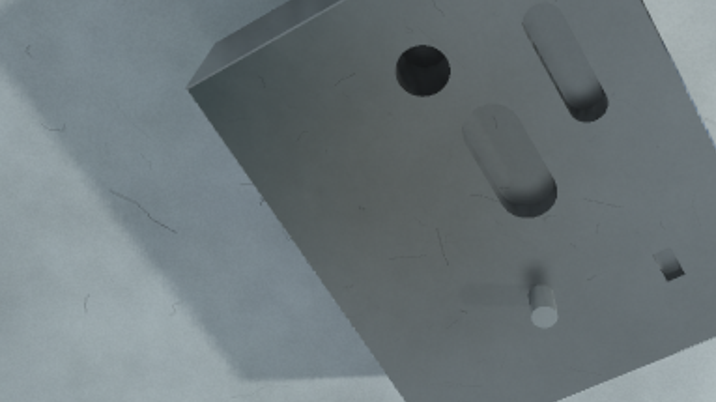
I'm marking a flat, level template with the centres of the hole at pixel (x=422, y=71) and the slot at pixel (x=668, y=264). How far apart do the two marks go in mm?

about 85 mm

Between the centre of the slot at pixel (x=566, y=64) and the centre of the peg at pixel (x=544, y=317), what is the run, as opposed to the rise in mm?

about 67 mm

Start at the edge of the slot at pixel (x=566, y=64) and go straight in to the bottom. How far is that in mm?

about 8 mm

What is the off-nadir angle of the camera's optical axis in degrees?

about 28°

